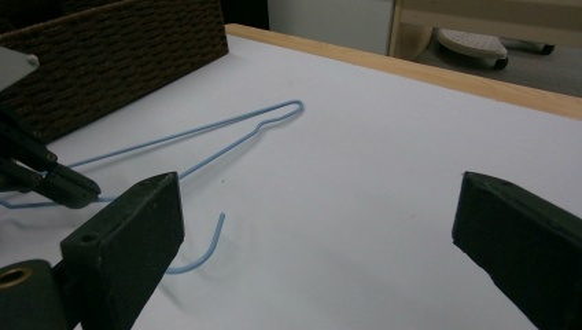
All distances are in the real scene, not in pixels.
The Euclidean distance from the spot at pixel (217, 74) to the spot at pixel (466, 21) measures 118.6 centimeters.
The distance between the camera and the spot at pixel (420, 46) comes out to 168.1 centimeters.
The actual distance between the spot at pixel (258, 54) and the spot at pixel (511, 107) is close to 37.9 centimeters.
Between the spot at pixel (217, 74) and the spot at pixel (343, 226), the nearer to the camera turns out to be the spot at pixel (343, 226).
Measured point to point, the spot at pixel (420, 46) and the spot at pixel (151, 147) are 173.5 centimeters apart.
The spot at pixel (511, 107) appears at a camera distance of 35.0 centimeters.
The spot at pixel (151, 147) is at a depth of 35.0 centimeters.
